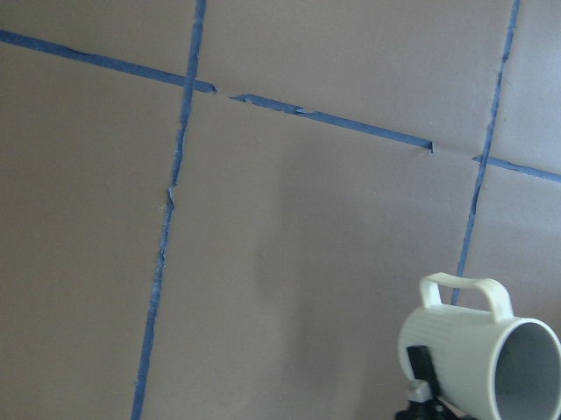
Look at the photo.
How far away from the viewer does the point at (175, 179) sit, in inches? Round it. 16 in
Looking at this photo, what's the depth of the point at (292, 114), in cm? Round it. 44 cm
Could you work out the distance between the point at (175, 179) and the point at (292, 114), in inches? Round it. 6 in
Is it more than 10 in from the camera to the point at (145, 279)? Yes
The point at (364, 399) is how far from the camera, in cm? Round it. 53 cm
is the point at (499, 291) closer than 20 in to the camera Yes
